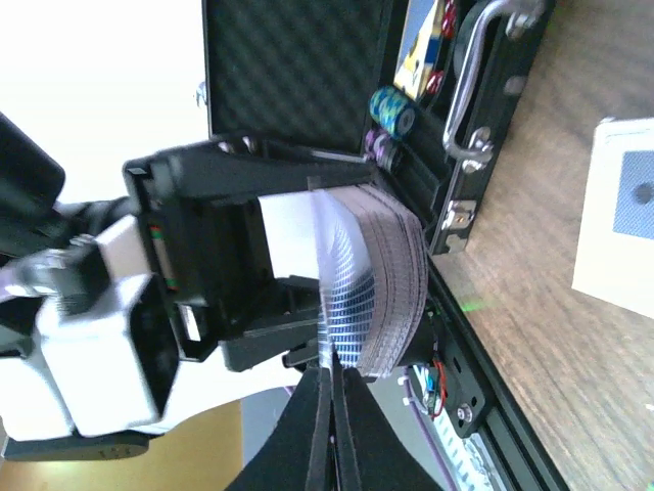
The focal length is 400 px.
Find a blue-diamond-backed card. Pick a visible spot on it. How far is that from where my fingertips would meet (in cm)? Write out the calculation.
Where the fingertips would meet: pixel (331, 389), depth ≈ 9.5 cm
Blue-diamond-backed card: pixel (614, 266), depth ≈ 19.6 cm
Forward = object depth − fingertip depth = 19.6 − 9.5 = 10.1 cm
Right of the fingertips ≈ 14.3 cm
Down from the fingertips ≈ -2.4 cm
Total distance = √(forward² + right² + down²) = √(10.1² + 14.3² + (-2.4)²) = 17.7 cm
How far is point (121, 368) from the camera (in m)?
0.12
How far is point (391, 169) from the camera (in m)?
0.45
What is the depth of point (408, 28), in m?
0.40
